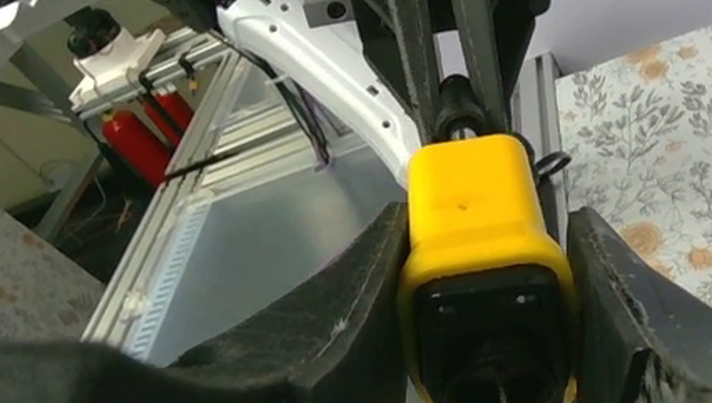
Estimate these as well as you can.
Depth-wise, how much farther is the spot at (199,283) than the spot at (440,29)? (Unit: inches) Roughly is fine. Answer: 27
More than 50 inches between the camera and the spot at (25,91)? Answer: yes
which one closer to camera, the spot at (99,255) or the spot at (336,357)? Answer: spot at (336,357)
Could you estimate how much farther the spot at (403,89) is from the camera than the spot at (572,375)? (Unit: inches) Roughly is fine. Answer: 3
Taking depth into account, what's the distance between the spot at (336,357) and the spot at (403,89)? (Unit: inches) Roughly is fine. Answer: 5
